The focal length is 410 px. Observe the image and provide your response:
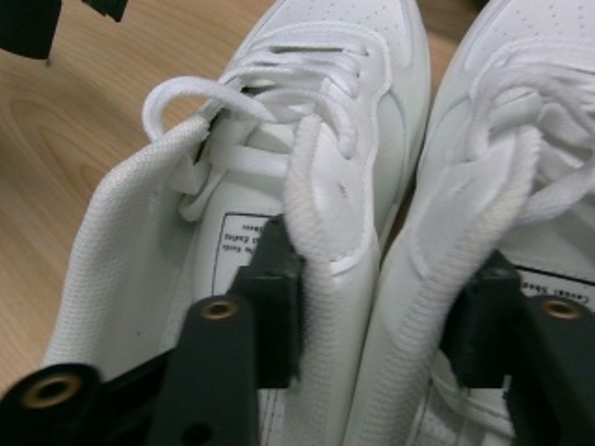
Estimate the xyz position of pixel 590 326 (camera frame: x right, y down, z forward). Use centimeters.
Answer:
(4.8, 1.7, 6.2)

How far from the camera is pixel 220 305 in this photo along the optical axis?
7.3 cm

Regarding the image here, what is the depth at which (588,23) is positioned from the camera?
0.14m

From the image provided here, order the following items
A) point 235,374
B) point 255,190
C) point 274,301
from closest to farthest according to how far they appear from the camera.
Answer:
point 235,374
point 274,301
point 255,190

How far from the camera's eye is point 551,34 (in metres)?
0.14

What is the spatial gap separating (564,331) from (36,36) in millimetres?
161

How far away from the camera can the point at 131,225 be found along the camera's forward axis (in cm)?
9.8

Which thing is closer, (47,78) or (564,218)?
(564,218)

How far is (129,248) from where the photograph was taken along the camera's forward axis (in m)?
0.10

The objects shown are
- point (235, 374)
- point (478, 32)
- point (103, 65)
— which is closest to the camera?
point (235, 374)

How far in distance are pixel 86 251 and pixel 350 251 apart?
0.06 m

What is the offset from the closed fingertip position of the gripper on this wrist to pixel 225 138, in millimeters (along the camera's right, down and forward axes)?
(-41, -33, 19)

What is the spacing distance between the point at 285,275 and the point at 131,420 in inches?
1.32

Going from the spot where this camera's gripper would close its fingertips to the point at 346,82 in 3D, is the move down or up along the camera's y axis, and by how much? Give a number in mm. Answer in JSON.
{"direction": "up", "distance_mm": 51}

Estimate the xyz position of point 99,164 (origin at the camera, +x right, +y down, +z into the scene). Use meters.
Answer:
(-0.113, -0.034, 0.242)

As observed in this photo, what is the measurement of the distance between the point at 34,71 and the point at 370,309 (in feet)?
1.01

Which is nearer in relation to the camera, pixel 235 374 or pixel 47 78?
pixel 235 374

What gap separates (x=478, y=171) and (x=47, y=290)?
210 mm

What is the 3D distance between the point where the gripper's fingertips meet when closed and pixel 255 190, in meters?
0.04

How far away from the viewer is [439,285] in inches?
3.03

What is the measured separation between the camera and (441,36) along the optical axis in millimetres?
234

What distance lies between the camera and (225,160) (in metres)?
0.13

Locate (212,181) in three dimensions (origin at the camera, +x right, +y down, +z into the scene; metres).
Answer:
(-0.027, -0.014, 0.136)

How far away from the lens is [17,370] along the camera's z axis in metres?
0.20

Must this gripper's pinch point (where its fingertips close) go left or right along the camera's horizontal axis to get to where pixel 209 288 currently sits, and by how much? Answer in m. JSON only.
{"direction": "left", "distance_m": 0.046}

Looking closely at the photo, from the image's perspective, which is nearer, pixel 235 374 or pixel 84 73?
pixel 235 374

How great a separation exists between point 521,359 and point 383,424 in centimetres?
3.3
